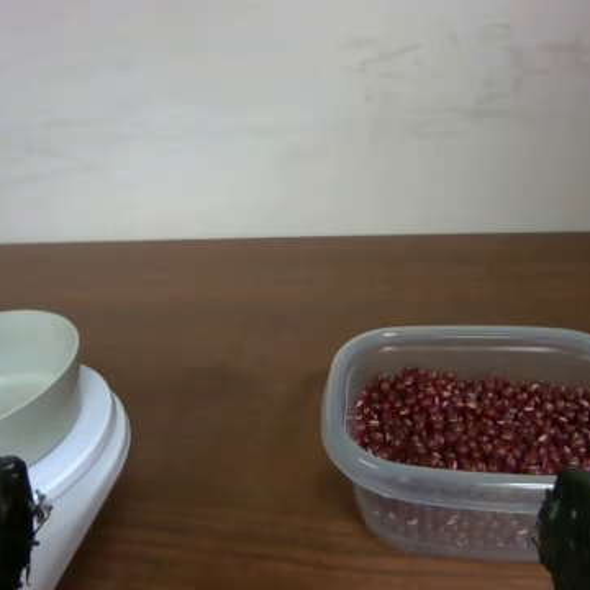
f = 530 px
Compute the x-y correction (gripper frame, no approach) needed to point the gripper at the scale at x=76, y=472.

12.0 cm left, 13.7 cm down.

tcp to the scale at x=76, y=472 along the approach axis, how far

14.9 cm.

